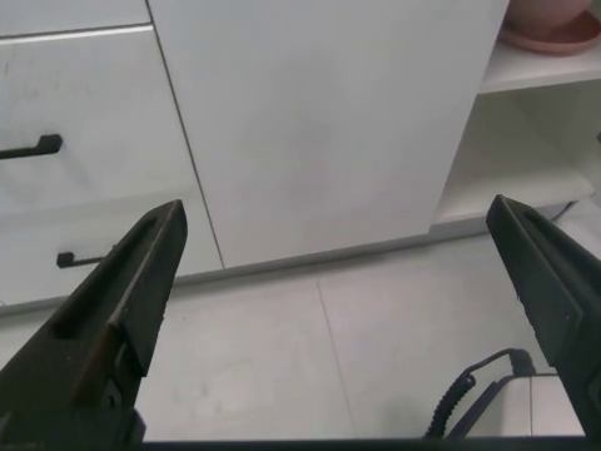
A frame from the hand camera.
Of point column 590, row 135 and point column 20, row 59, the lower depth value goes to point column 20, row 59.
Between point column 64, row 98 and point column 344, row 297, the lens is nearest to point column 64, row 98.
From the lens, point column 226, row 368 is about 710 mm away.
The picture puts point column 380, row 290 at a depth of 807 mm.
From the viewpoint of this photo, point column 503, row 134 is 911 mm away.
